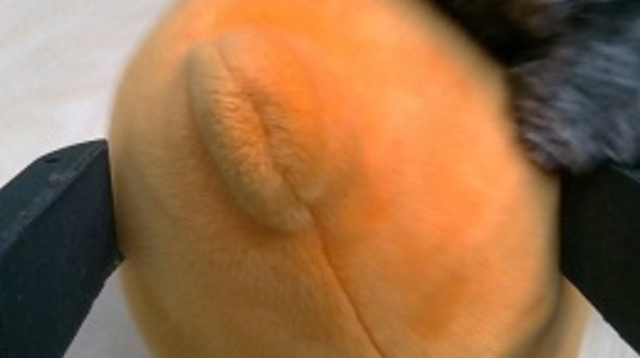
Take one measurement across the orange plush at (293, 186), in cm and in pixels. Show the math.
Real size ~ 7.2 cm
Endpoints: (117, 186), (557, 186)
Size in the image = 557 - 117 = 440 px
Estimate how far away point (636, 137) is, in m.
0.083
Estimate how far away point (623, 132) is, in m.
0.083
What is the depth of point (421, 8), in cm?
9.4
